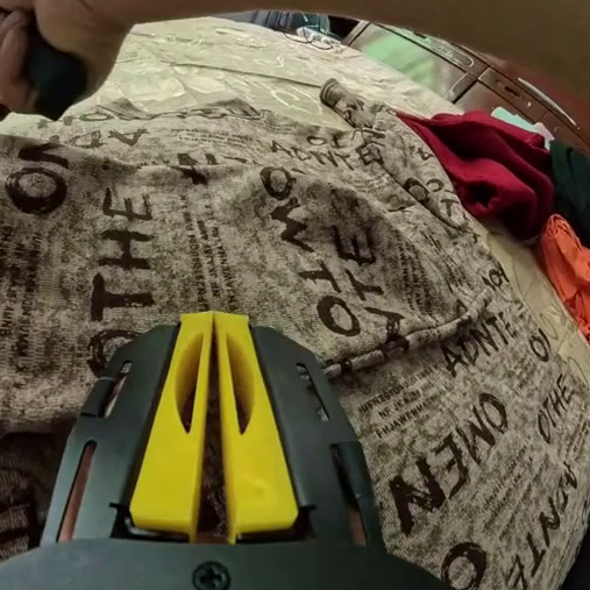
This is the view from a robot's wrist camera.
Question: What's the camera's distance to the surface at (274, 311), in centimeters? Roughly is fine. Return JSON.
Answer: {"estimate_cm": 20}

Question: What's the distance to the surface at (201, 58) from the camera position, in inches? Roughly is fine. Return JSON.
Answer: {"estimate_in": 22}

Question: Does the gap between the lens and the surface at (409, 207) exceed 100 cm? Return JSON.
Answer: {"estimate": false}

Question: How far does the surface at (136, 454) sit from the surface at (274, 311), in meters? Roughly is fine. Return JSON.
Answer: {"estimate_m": 0.14}

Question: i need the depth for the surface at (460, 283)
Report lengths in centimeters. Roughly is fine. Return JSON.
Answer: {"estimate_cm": 37}

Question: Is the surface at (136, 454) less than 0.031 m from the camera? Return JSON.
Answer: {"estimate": false}

